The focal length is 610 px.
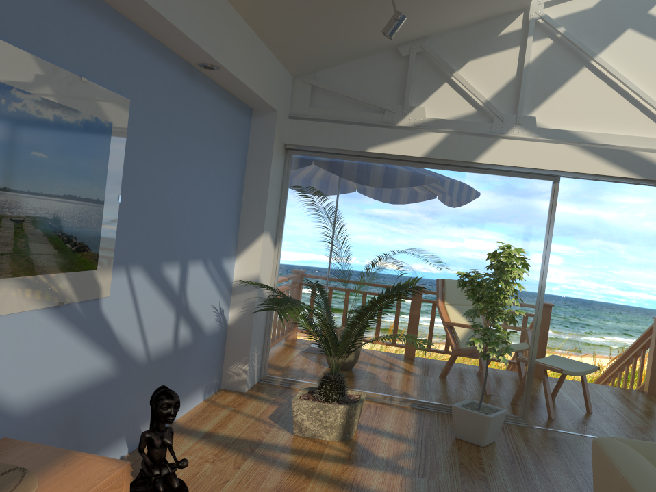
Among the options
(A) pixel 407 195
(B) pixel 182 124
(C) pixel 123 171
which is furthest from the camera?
(A) pixel 407 195

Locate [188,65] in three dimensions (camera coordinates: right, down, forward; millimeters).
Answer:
(-794, -1030, 3475)

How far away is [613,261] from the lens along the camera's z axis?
35.2 ft

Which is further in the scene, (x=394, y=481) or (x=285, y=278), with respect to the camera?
(x=285, y=278)

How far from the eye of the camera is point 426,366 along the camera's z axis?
194 inches

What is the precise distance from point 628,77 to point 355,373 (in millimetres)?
3144

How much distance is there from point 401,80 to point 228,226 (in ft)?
6.01

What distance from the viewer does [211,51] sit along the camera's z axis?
3272 millimetres

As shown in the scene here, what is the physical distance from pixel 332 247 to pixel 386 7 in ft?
6.27

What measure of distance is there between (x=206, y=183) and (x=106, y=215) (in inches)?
48.2

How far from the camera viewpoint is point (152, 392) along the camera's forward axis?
353 centimetres

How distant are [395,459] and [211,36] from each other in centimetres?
267

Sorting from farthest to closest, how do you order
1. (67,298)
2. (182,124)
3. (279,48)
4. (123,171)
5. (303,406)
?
1. (279,48)
2. (303,406)
3. (182,124)
4. (123,171)
5. (67,298)

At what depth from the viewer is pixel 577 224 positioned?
1090 cm

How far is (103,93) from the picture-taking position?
2.64 meters

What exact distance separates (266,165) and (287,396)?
5.96ft

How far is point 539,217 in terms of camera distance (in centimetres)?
476

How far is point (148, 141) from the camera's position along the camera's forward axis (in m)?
3.11

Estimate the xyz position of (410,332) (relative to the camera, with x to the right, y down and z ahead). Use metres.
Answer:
(0.67, 0.71, 4.94)

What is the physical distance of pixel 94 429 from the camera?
2932 mm

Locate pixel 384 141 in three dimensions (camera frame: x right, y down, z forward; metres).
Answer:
(0.45, -0.83, 4.84)

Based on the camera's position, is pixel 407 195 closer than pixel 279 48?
No

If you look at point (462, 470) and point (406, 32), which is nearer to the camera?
point (462, 470)
